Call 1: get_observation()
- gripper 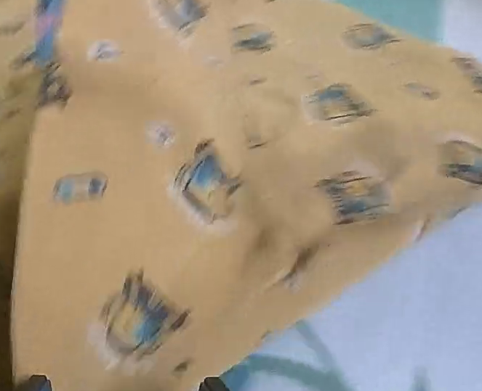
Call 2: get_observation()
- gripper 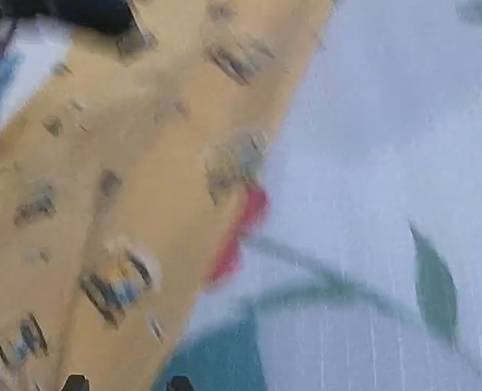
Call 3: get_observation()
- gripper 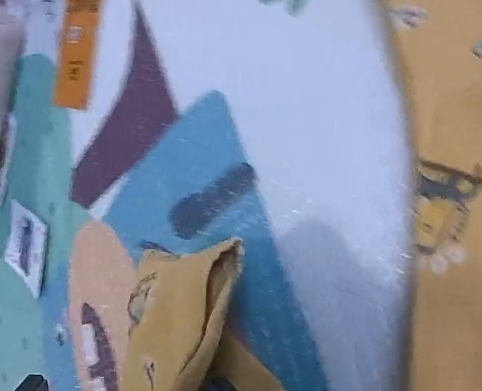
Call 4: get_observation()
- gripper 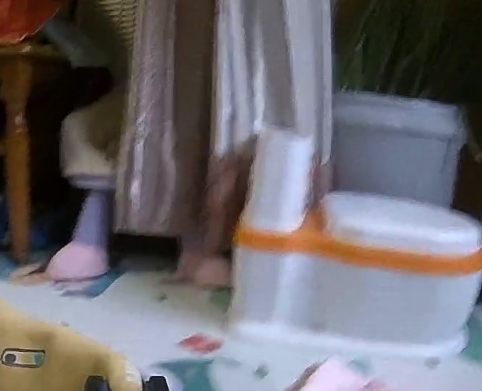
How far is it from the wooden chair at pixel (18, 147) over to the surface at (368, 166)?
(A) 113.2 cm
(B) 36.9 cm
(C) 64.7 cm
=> C
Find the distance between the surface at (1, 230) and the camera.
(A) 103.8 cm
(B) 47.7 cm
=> A
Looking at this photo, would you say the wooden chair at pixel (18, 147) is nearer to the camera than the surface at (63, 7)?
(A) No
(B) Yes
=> B
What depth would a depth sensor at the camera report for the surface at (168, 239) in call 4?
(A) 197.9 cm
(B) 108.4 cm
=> B
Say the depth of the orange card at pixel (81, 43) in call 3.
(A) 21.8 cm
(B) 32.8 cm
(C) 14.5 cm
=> B
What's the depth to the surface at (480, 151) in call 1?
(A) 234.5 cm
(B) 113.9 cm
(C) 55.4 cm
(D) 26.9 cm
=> D
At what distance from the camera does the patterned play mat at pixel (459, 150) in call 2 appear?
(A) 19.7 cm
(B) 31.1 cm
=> A
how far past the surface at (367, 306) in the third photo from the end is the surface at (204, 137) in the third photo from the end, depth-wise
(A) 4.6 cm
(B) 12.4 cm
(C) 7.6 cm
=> C
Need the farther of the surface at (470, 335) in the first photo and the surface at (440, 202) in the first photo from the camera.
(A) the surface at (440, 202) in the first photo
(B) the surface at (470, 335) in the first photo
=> A
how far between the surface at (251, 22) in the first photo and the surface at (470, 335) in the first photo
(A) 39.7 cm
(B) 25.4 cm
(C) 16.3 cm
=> B
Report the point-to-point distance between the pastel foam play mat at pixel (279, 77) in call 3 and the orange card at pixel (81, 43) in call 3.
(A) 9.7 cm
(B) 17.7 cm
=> B
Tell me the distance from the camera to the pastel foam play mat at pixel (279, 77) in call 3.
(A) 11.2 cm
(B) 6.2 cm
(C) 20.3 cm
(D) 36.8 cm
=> C
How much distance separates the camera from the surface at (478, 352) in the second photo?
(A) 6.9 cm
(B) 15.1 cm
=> B
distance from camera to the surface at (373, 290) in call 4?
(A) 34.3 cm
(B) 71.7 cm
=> B
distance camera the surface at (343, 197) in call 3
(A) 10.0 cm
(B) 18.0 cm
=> B
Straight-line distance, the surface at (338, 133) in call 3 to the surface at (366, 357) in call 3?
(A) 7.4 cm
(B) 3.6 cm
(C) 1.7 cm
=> A
